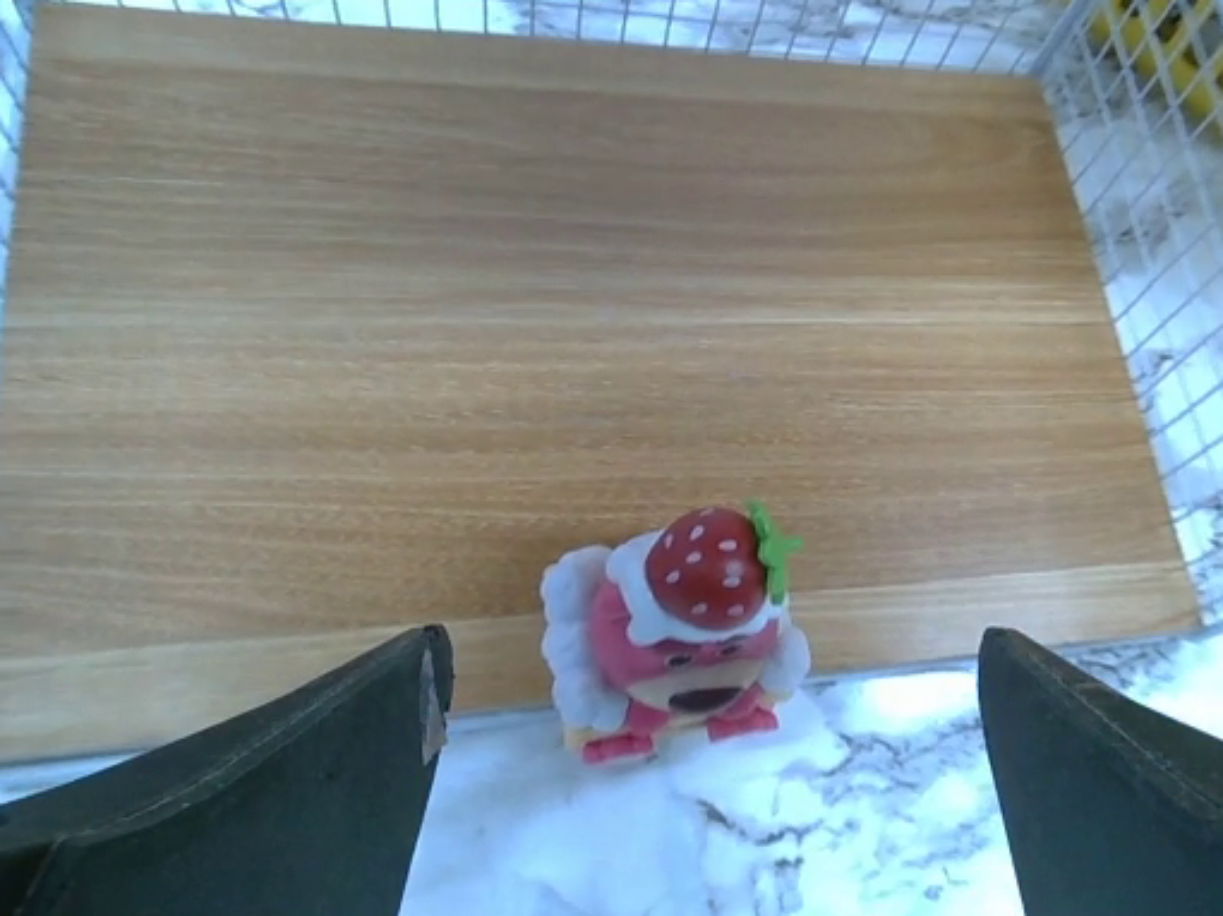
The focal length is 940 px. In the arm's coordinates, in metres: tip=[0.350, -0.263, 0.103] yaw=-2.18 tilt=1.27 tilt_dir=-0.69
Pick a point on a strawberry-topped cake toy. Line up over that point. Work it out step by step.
Strawberry-topped cake toy: pixel (667, 634)
Where the gripper would land: (682, 690)
Offset right in the picture ≈ -0.006 m
Offset up in the picture ≈ 0.007 m
Picture right, in the arm's axes = (cos(yaw), sin(yaw)) = (cos(-2.18), sin(-2.18)) = (-0.572, -0.820)
Picture up, in the arm's axes = (-sin(yaw), cos(yaw)) = (0.820, -0.572)
Move = offset right × picture right + offset up × picture up = -0.006 × (-0.572, -0.820) + 0.007 × (0.820, -0.572) = (0.009, 0.001) m
Target = tip + move = (0.350, -0.263) + (0.009, 0.001) = (0.359, -0.262) m
Length of the move = √(0.009² + 0.001²) = 0.009 m
Lined up before the move (within 0.02 m)? 0.009 < 0.02, so yes
